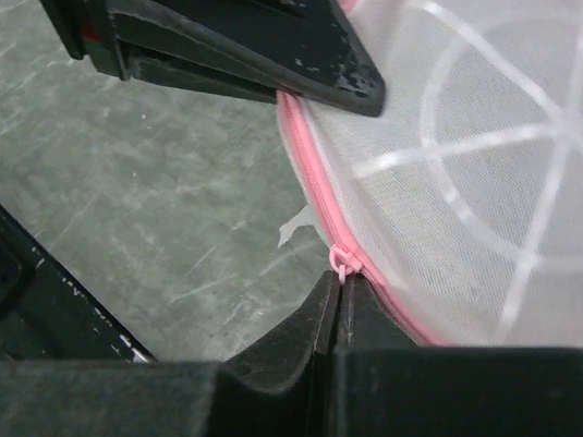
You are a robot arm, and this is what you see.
[INFO] measured depth of pixel x=441, y=191: 13 cm.
[INFO] distance from camera to pixel x=195, y=143: 34 cm.
[INFO] pixel x=77, y=72 observed depth: 40 cm.
[INFO] camera depth of pixel x=454, y=237: 13 cm.
[INFO] range to pixel x=512, y=164: 13 cm.
[INFO] depth reading for pixel x=245, y=172: 32 cm.
[INFO] range to pixel x=143, y=172: 35 cm.
